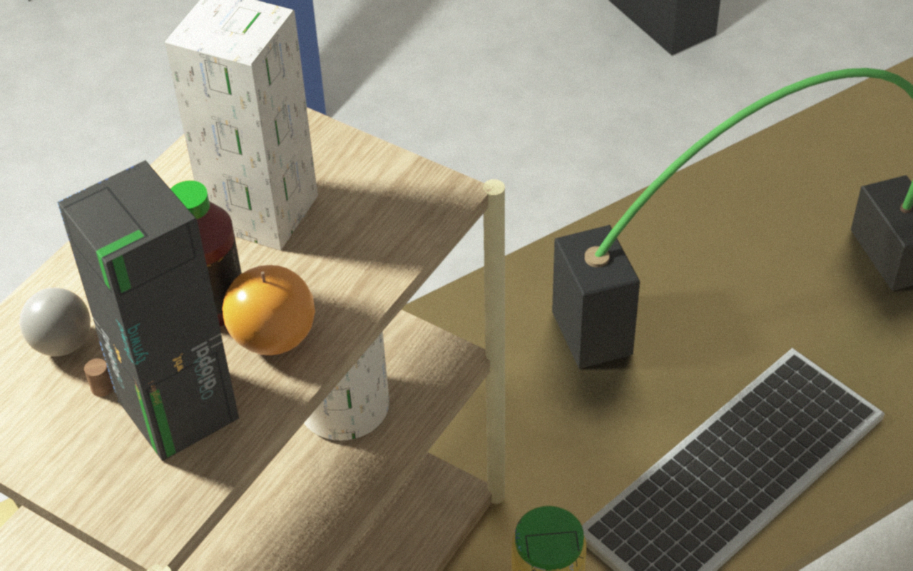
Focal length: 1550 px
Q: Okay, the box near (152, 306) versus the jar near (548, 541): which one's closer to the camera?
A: the box
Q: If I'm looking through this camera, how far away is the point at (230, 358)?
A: around 1.21 m
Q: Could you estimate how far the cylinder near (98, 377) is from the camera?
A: around 1.17 m
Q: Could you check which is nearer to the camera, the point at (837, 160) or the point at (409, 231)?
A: the point at (409, 231)
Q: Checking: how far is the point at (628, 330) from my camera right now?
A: around 1.76 m
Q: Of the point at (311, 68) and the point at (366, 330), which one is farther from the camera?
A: the point at (311, 68)
